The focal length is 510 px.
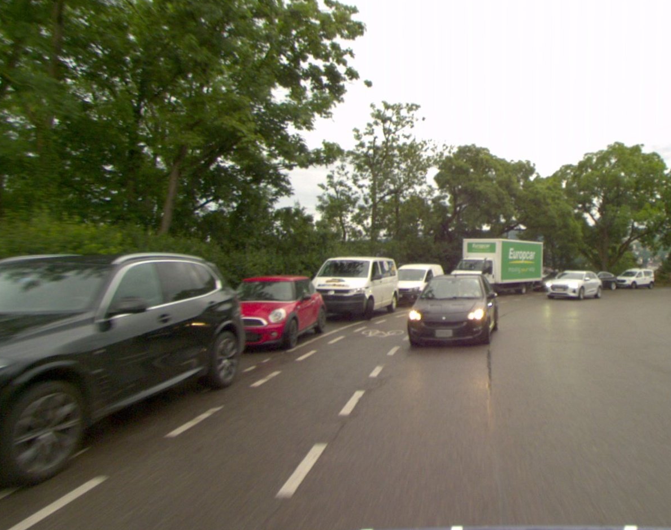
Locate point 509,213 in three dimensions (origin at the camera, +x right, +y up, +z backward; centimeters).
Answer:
(1057, 317, -2953)

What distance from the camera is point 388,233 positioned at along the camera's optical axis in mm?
32803

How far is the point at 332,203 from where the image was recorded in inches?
1190

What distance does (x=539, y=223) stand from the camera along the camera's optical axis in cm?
3599

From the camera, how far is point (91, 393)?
4.98m

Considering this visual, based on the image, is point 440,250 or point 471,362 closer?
point 471,362

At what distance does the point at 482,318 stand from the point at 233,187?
10.1m

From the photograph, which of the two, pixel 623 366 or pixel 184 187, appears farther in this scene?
pixel 184 187

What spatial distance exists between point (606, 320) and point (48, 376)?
51.8ft

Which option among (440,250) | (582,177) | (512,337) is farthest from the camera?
(582,177)

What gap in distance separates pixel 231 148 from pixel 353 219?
13.6 m

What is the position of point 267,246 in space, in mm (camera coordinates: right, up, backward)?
(-2217, 670, -20204)

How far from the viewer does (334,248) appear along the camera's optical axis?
23.6 m

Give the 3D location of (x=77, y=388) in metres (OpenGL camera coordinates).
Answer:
(-2.00, -1.01, -4.81)

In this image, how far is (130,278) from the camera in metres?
6.08

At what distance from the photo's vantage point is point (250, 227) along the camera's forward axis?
18.5 meters

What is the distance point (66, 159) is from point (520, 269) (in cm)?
2317

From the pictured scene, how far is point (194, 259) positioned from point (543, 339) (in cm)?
936

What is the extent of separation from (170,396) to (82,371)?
1.43m

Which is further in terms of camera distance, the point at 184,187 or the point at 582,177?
the point at 582,177

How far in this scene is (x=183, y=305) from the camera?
6.83 metres

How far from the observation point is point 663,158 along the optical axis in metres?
44.7

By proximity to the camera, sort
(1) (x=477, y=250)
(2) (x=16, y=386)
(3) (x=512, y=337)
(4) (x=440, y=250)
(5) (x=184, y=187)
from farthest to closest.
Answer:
(4) (x=440, y=250) > (1) (x=477, y=250) > (5) (x=184, y=187) > (3) (x=512, y=337) > (2) (x=16, y=386)
